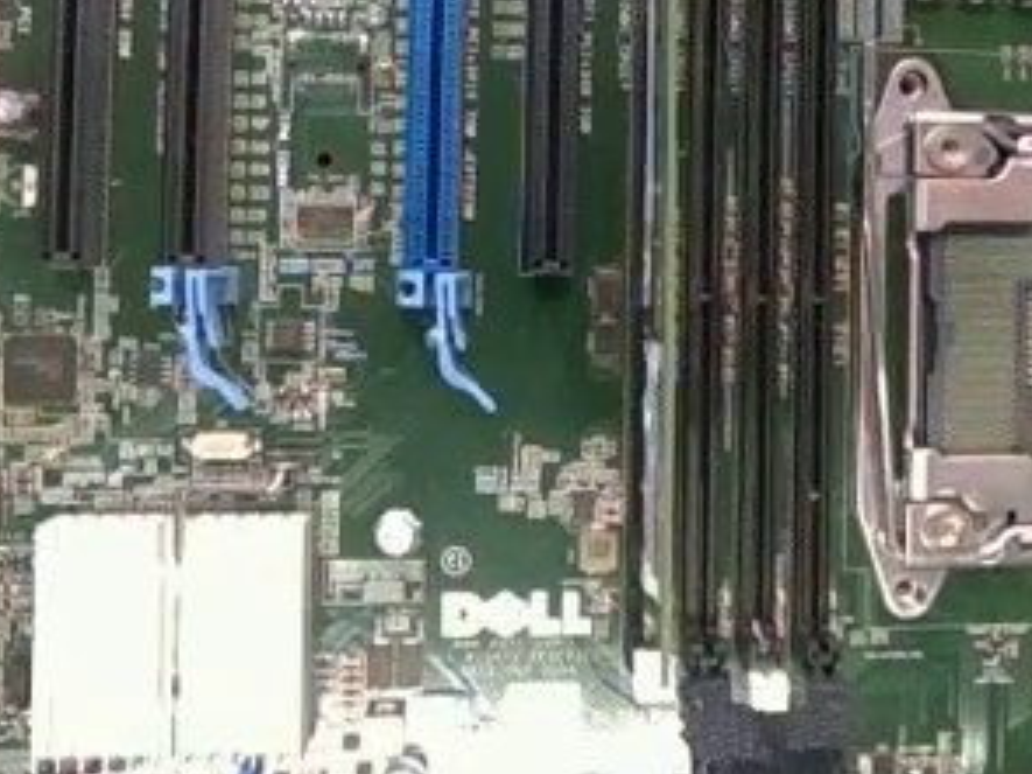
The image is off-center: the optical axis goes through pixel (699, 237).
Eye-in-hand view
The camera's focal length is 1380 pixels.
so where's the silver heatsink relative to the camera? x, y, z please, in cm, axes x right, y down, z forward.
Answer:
(-9.0, 6.6, 23.2)
